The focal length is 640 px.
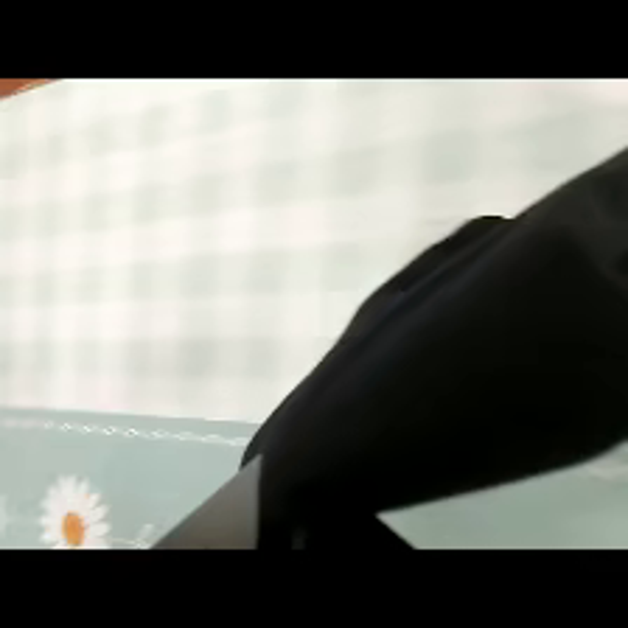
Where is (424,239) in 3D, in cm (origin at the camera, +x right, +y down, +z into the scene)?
(11.9, -8.6, 50.3)

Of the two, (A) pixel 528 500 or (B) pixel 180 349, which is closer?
(A) pixel 528 500

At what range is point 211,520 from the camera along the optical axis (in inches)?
5.74

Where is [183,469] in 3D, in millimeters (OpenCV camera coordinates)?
(-90, 122, 647)

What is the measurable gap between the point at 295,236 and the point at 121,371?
26.1 centimetres

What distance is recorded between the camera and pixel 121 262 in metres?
0.690

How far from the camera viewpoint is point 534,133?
46.6cm

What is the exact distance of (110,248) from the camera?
0.700m

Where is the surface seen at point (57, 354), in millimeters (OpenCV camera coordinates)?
(-253, 7, 756)

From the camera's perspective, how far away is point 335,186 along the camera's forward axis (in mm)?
548

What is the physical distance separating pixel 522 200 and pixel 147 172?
0.380m

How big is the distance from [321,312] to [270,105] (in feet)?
0.649

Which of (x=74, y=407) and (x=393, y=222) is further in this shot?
(x=74, y=407)

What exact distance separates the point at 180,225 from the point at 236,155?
91mm

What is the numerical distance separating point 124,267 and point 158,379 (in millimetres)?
127

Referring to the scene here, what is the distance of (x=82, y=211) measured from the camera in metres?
0.724

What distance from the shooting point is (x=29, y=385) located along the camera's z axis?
786 mm

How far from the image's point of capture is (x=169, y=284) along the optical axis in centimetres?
65.2

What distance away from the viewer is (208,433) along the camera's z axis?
2.057 ft

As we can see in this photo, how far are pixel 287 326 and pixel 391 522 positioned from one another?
0.189 meters

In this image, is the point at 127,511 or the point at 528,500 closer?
the point at 528,500
